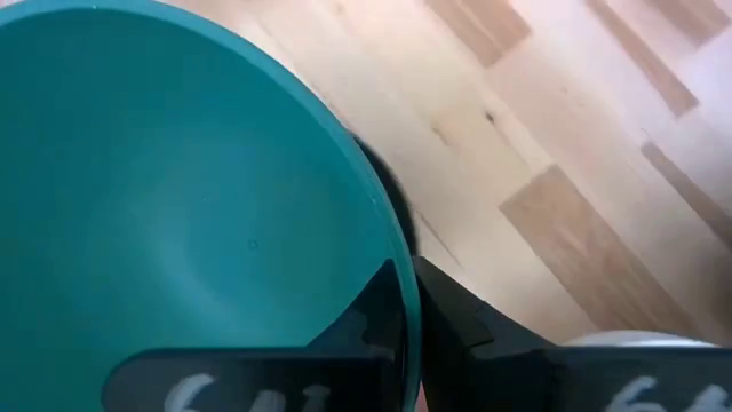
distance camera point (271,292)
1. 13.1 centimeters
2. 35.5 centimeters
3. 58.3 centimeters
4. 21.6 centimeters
1
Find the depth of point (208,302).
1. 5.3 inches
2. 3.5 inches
1
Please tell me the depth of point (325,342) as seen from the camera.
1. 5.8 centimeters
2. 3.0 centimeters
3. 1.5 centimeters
1
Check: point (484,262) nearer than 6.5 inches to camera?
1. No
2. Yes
1
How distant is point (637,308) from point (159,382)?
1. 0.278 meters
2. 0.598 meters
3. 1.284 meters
1
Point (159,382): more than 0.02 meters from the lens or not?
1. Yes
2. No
1
